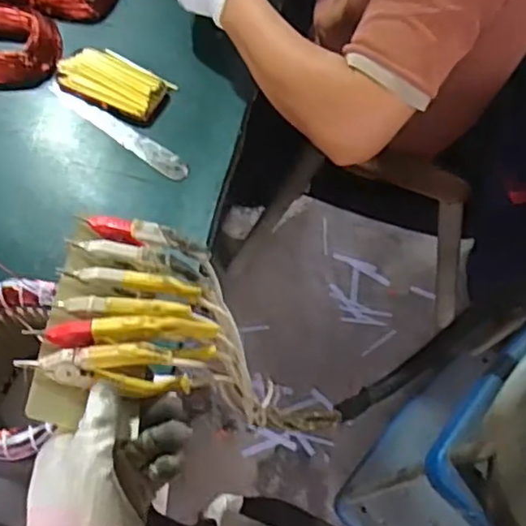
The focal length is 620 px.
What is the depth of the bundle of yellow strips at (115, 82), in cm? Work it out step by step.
Opposite edges: (60, 59), (161, 107)
True size ≈ 15.0 cm
Size in pixels = √((161 − 60)² + (107 − 59)²) = 112 px
Depth = focal length × true size / size in pixels = 620 × 15.0 / 112 = 83.0 cm
